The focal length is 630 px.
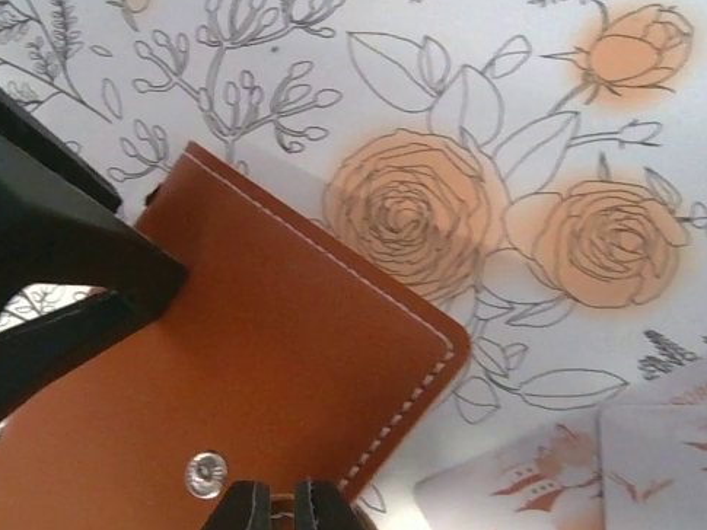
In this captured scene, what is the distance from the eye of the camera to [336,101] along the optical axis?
0.15m

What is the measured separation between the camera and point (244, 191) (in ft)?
0.44

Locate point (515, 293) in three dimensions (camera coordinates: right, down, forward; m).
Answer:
(0.033, 0.006, 0.136)

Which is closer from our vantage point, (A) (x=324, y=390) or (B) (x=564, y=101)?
(A) (x=324, y=390)

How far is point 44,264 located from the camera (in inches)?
2.91

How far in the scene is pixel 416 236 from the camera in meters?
0.14

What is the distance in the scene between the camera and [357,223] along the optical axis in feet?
0.47

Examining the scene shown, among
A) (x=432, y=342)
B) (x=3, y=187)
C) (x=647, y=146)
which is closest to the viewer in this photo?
(x=3, y=187)

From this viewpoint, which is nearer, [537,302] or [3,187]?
[3,187]

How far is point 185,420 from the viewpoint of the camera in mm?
123

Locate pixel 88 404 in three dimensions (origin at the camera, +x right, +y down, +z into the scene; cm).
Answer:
(-5.8, 3.0, 13.0)

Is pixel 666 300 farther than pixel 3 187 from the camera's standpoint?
Yes

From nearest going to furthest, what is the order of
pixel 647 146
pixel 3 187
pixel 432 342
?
pixel 3 187 → pixel 432 342 → pixel 647 146

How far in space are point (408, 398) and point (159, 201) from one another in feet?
0.24

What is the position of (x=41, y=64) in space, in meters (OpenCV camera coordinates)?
(-0.083, -0.053, 0.159)

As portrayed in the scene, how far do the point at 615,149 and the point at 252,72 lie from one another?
82mm

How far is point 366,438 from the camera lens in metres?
0.11

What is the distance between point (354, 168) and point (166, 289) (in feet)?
0.17

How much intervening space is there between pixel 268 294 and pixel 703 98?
0.10m

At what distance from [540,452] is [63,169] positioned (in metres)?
0.11

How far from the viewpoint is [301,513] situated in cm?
8.0

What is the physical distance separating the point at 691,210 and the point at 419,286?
0.06 metres

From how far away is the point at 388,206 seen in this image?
0.14 meters
